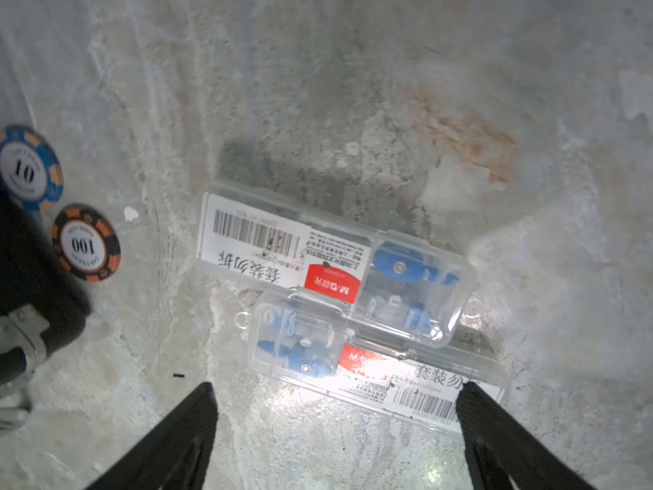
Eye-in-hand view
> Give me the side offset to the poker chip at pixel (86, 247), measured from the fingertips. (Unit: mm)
Left by 138 mm
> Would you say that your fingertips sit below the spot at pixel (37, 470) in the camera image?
No
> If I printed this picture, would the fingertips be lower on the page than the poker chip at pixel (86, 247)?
Yes
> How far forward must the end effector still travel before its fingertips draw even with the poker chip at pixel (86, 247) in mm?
73 mm
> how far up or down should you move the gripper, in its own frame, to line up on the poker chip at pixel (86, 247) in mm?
Up by 17 mm
